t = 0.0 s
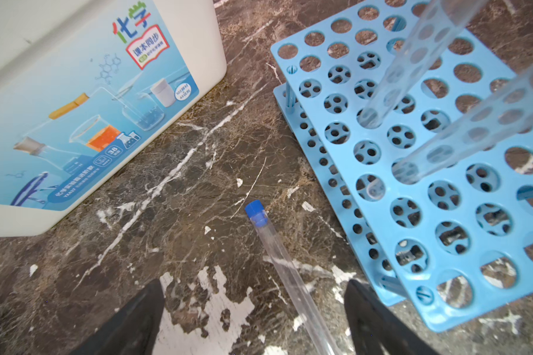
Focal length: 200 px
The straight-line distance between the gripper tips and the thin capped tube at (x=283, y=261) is 0.075 meters.
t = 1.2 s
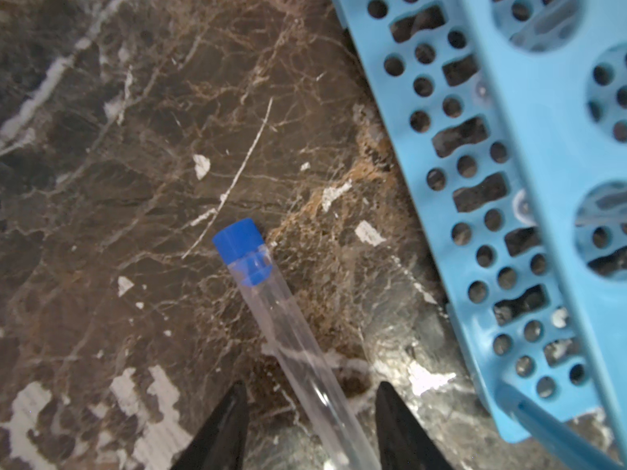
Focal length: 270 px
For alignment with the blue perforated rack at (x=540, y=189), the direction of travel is right.
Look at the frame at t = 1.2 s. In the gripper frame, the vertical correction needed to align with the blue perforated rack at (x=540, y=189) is 0.074 meters up.
